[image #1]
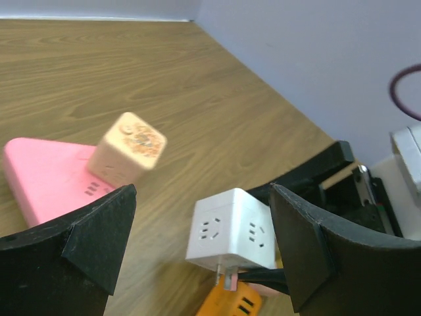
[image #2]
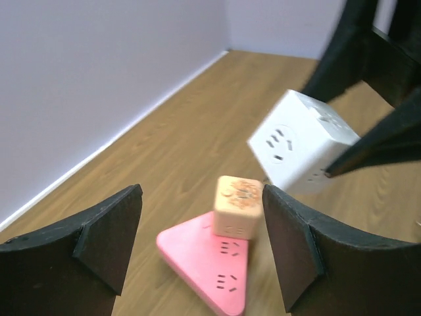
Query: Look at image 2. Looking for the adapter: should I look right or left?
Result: right
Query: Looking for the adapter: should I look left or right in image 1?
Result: left
